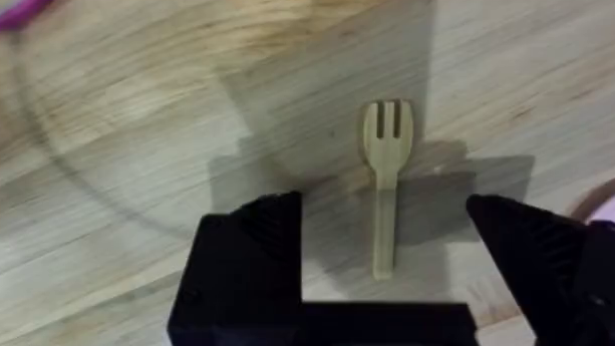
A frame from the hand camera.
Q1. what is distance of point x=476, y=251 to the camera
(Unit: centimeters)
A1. 23.1 centimeters

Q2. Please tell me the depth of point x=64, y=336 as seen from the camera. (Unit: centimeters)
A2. 24.2 centimeters

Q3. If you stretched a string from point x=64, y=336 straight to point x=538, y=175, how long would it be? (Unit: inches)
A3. 12.4 inches

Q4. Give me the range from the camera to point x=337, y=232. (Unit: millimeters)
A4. 220 millimeters

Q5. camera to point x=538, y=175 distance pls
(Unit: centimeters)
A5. 21.1 centimeters

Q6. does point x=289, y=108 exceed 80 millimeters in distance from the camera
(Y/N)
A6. Y

